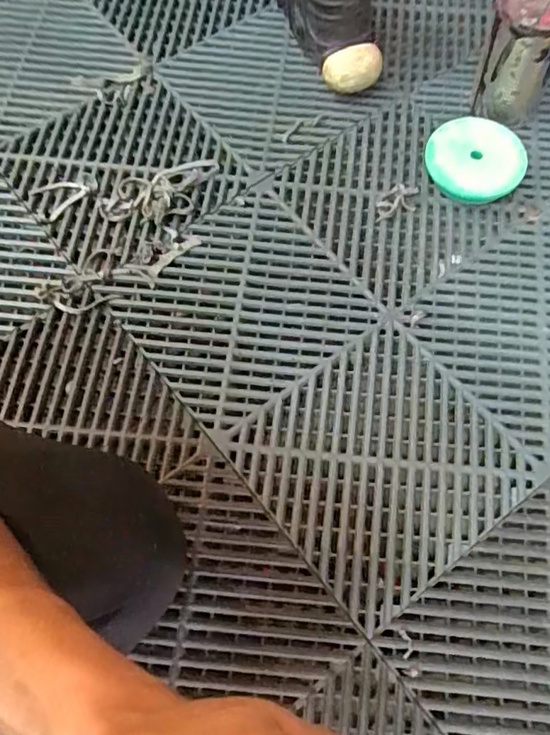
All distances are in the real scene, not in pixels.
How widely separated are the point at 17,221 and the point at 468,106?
47.7cm

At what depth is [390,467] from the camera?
44.2 cm

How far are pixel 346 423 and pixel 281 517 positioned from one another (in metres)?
0.10

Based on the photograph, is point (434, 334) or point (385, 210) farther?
point (385, 210)

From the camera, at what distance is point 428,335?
492 millimetres

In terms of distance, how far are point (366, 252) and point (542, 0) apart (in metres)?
0.28

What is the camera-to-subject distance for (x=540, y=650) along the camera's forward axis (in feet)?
1.23

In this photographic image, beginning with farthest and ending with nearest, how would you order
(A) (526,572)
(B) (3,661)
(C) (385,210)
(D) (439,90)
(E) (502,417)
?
(D) (439,90)
(C) (385,210)
(E) (502,417)
(A) (526,572)
(B) (3,661)

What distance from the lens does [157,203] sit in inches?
22.11

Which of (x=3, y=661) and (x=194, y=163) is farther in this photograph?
(x=194, y=163)

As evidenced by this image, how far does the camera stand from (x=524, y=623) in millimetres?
384

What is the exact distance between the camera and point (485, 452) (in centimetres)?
44.1

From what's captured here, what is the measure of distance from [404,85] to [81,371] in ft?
1.56

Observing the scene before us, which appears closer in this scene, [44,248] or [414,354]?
[414,354]

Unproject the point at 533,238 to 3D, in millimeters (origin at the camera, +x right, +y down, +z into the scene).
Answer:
(256, -126, 530)

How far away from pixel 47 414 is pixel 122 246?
0.17 metres

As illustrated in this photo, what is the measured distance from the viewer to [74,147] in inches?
24.22

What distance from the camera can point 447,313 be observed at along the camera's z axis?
502 mm

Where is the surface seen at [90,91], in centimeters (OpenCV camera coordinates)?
(-19.8, -29.6, 65.9)

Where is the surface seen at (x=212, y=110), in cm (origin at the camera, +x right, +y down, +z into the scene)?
(-6.4, -27.6, 64.1)

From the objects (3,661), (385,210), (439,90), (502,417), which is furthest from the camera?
(439,90)

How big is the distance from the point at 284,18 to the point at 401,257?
12.97 inches

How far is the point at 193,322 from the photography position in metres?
0.51
